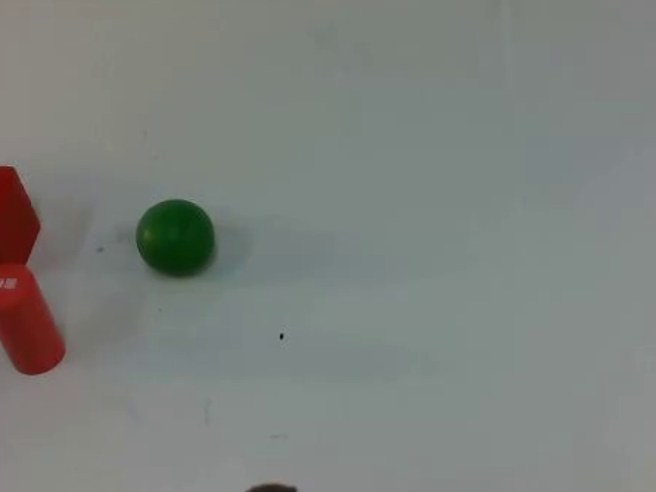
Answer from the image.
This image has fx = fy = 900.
> Find a cylinder and give the pixel. If something is missing from the image, reply 'unknown'.
[19, 317]
> please estimate depth for the ball
Use centimetres. If something is missing from the image, reply 'unknown'.
It's roughly 49.9 cm from the lens.
